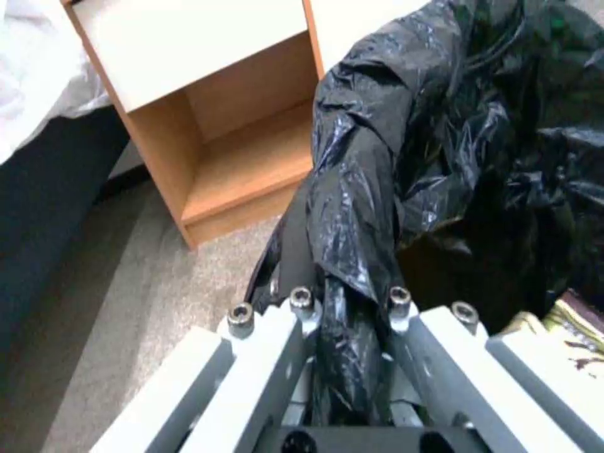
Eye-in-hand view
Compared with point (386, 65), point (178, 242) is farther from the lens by 63 cm.
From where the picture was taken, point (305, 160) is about 69 cm away.
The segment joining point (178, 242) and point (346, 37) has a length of 54 cm.
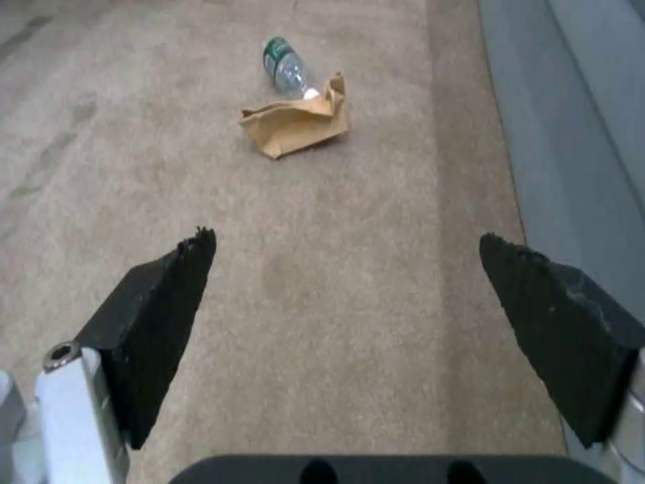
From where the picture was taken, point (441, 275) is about 43 cm away.
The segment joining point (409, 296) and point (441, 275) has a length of 5 cm.
